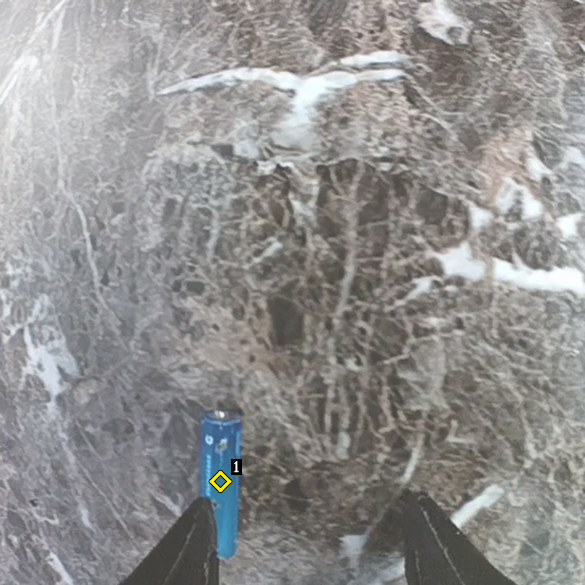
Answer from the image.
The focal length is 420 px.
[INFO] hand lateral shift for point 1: left by 1.0 inches
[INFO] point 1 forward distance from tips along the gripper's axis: 0.4 inches
